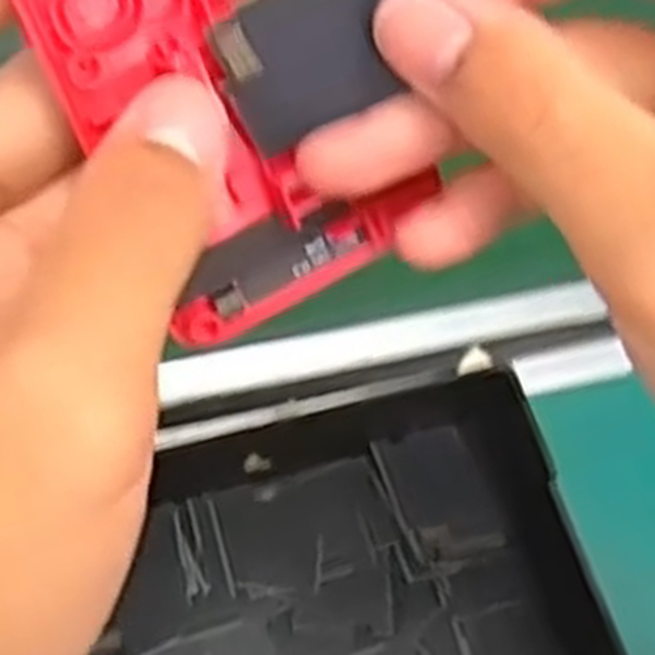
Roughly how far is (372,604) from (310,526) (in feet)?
0.103

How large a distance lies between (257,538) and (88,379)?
0.243 m

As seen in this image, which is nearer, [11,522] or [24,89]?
[11,522]

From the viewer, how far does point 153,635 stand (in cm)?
38.3

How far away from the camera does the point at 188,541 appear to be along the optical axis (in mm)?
396

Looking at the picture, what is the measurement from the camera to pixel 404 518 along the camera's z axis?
1.330ft

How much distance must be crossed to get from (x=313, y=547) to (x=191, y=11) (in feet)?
0.766

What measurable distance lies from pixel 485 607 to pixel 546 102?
24.1 cm

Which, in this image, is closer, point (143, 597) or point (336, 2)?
point (336, 2)

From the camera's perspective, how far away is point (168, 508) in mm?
400

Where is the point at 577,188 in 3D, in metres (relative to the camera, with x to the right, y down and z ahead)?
(0.039, -0.022, 0.193)

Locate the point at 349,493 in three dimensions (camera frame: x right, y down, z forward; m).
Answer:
(0.007, 0.055, 0.412)

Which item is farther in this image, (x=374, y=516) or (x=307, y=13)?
(x=374, y=516)

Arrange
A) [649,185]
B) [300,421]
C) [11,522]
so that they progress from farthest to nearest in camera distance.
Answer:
[300,421], [649,185], [11,522]

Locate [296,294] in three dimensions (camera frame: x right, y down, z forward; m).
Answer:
(-0.006, -0.006, 0.235)

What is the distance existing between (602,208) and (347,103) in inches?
1.97

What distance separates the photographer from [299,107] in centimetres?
21.4

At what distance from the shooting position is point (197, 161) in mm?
196

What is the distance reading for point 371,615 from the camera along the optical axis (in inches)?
15.55

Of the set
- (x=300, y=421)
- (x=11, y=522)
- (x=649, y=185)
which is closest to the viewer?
(x=11, y=522)

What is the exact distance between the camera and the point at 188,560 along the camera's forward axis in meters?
0.392

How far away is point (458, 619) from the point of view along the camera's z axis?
0.398 meters

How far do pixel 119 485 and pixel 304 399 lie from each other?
270 mm
